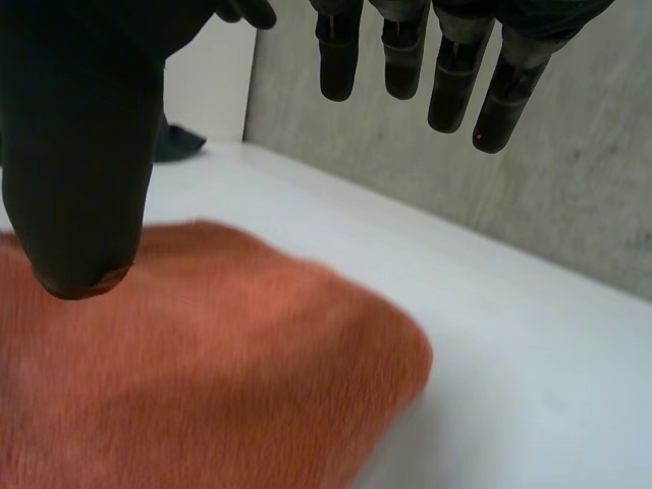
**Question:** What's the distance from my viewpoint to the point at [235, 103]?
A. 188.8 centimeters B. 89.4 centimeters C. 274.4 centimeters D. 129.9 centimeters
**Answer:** B

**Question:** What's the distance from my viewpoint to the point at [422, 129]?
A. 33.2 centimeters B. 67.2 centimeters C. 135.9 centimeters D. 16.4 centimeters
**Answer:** B

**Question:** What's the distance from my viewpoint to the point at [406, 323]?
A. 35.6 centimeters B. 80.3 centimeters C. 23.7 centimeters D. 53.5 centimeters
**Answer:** C

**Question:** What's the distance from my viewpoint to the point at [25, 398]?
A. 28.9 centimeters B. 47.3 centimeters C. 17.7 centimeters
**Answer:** C

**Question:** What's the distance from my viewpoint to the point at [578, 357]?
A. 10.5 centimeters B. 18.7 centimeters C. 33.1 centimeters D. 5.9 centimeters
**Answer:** C

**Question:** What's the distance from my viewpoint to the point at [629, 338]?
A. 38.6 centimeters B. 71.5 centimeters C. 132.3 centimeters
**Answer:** A

